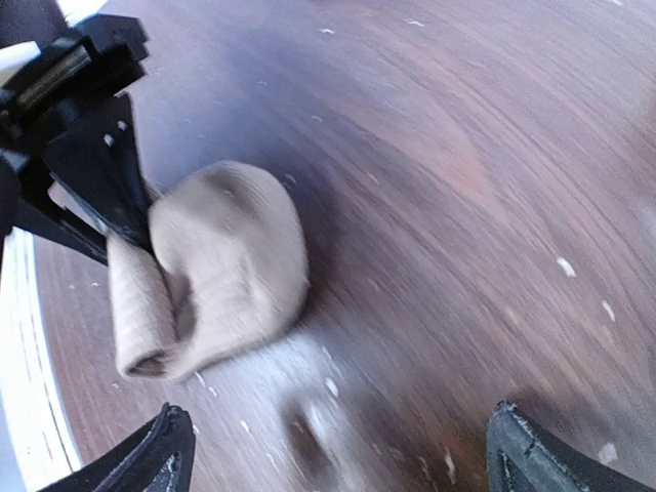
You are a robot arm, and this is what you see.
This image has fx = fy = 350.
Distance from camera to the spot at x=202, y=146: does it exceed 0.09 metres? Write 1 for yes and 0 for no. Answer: 1
